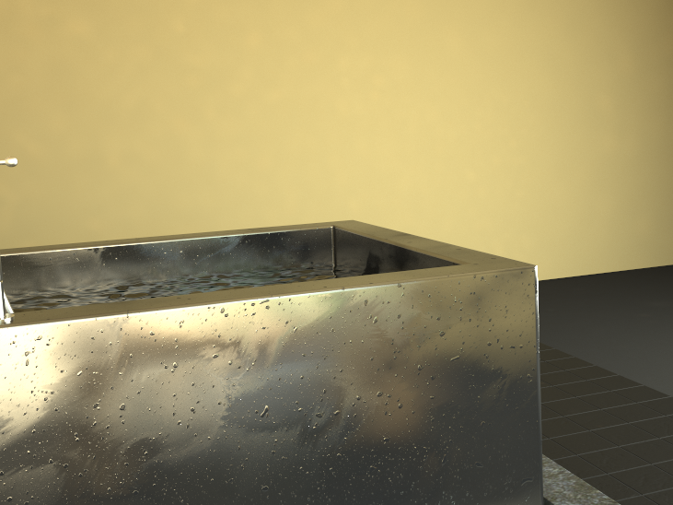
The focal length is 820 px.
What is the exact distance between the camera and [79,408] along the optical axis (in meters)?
1.28

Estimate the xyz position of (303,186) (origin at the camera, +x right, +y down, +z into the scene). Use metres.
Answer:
(-0.19, -0.39, 4.82)

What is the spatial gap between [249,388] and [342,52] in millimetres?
3719

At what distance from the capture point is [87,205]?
4475 mm

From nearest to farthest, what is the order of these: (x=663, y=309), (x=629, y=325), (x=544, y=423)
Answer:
1. (x=544, y=423)
2. (x=629, y=325)
3. (x=663, y=309)

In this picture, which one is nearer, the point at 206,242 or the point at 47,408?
the point at 47,408

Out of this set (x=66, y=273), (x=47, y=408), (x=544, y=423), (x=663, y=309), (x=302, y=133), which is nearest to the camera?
(x=47, y=408)

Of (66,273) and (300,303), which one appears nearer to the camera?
(300,303)

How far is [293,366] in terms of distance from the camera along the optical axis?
1378mm

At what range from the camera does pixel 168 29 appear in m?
4.49

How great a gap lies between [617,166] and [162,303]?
4726mm

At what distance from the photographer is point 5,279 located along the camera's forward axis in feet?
7.03

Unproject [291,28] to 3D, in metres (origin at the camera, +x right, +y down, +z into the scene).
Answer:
(-0.26, -1.30, 4.69)

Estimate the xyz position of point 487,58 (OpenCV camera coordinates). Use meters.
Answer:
(0.95, -1.22, 5.08)

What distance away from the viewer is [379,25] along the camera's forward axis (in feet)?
15.9

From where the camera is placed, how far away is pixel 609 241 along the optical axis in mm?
5515

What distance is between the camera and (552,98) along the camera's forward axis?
526 centimetres

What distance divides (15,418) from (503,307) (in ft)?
2.73

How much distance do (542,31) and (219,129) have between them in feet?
7.18

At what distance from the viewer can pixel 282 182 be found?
15.7 feet

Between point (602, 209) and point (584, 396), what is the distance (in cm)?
272

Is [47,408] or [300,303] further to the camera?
[300,303]

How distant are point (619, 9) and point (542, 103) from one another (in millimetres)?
855
